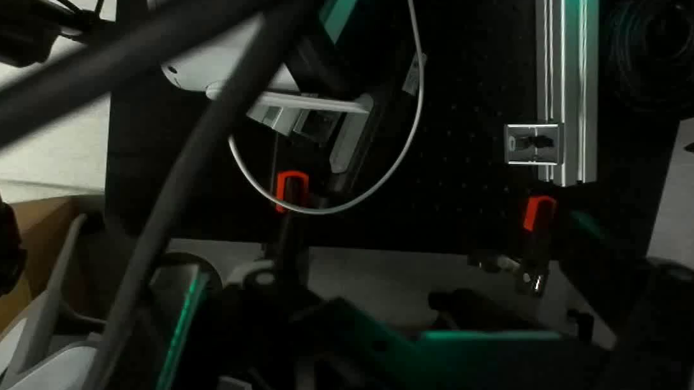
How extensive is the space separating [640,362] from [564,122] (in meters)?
0.410

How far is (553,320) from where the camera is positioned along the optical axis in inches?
66.13

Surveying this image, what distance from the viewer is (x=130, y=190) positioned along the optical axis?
1.336 feet

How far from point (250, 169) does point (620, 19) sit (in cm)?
39.2

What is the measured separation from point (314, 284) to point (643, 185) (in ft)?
3.157

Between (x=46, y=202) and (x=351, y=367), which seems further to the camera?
(x=46, y=202)

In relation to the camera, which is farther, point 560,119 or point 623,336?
point 560,119

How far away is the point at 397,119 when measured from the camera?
0.416 metres

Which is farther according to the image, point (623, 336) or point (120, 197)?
point (120, 197)

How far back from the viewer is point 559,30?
42.9 centimetres

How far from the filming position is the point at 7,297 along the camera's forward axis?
0.822 meters

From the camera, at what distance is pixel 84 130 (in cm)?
109.8

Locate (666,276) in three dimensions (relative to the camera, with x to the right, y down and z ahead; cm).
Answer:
(7.9, 2.0, 11.5)

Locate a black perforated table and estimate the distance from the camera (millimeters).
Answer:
(469, 164), 474 millimeters

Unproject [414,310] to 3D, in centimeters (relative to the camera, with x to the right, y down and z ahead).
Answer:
(21.2, 36.0, 146.2)

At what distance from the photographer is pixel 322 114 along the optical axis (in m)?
0.406

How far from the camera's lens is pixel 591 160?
1.499 ft

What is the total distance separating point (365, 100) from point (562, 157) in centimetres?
20.4
